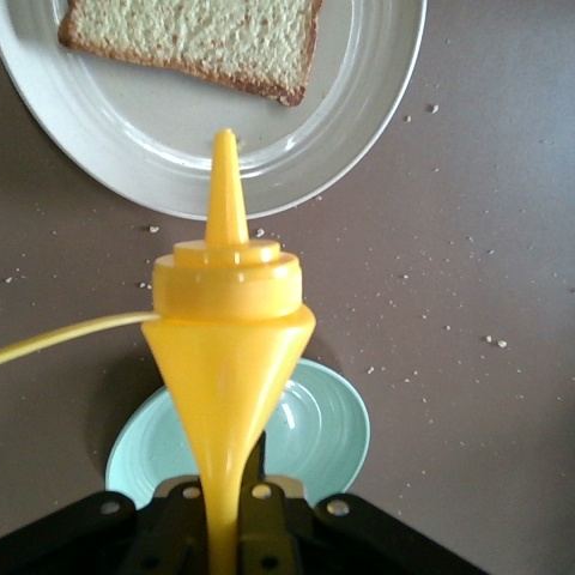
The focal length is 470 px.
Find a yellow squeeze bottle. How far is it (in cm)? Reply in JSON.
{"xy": [229, 336], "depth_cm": 11.1}
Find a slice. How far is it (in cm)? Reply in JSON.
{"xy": [250, 47], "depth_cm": 21.6}
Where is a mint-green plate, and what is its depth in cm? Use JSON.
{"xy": [318, 430], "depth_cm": 37.3}
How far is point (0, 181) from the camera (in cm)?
23.7
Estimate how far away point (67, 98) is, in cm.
21.6
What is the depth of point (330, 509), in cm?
10.8
